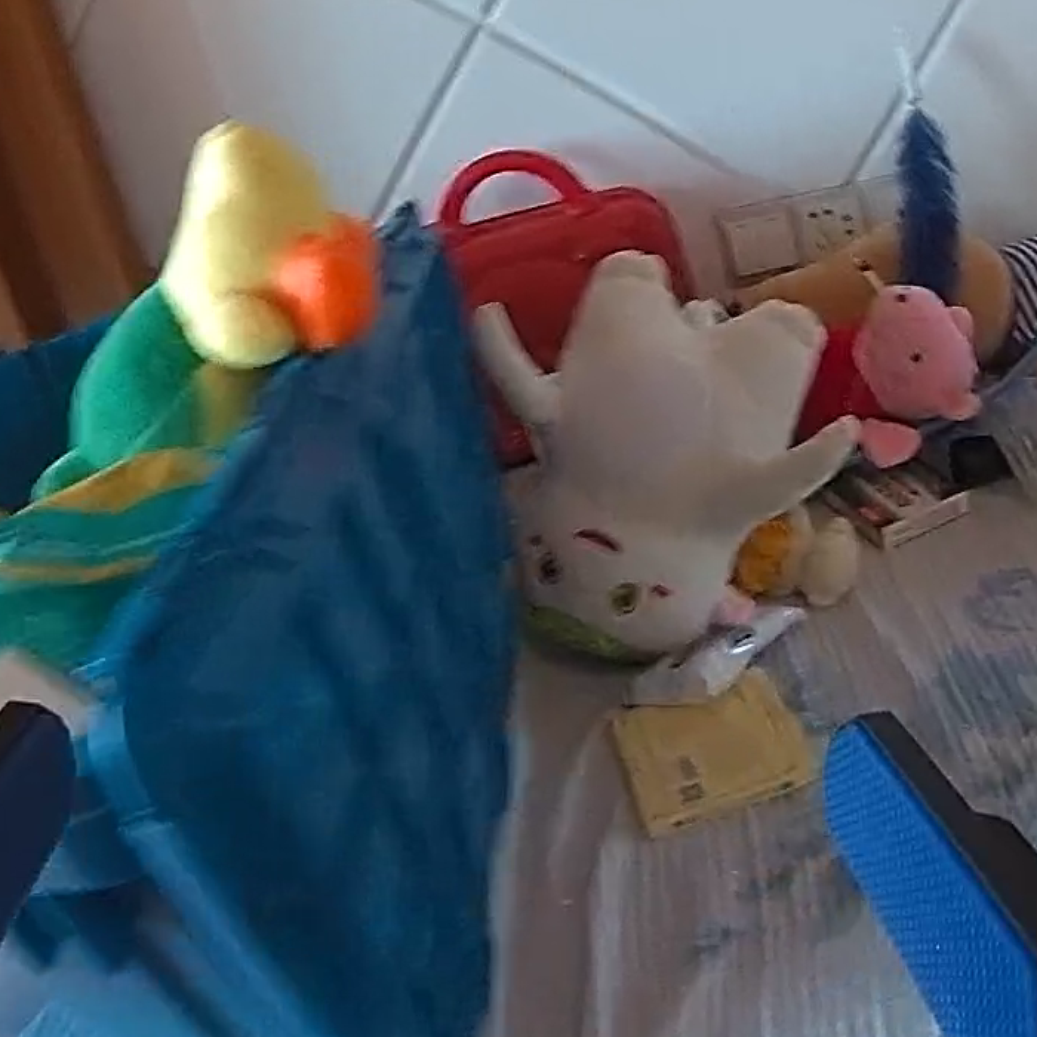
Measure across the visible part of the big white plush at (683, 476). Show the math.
Real span ~ 24.8 cm
Edge pixels: (640, 254), (712, 620)
Span in pixels = sqrt((712 - 640)**2 + (620 - 254)**2) = 373 px
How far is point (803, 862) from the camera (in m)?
0.408
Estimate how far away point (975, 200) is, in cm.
87.6
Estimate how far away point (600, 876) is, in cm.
44.2
